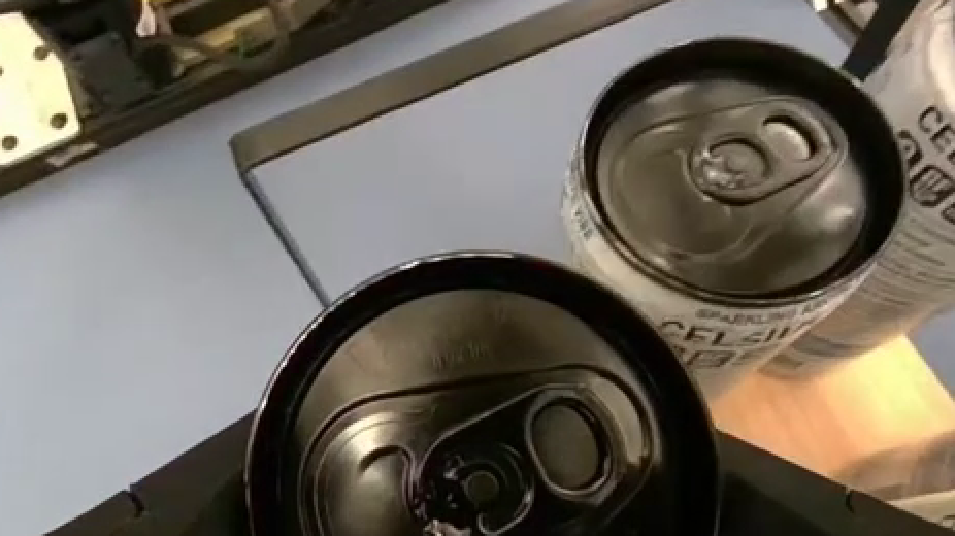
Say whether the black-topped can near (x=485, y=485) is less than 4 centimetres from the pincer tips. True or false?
true
